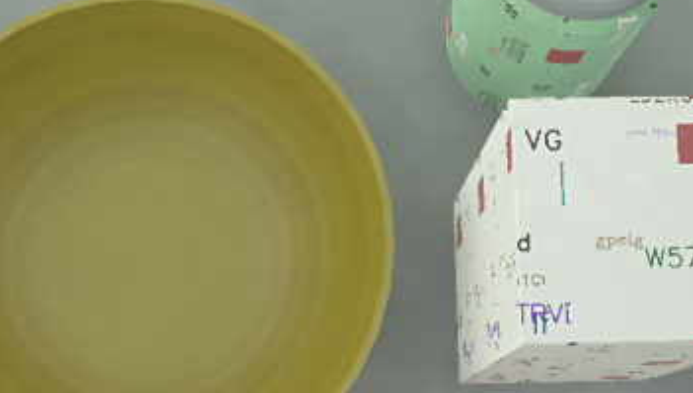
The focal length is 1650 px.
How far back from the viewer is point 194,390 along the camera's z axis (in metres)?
0.625

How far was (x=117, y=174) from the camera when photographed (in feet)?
2.108

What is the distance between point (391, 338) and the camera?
2.095 feet

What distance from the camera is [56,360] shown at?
628 millimetres

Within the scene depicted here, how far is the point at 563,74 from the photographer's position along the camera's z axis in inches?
22.65
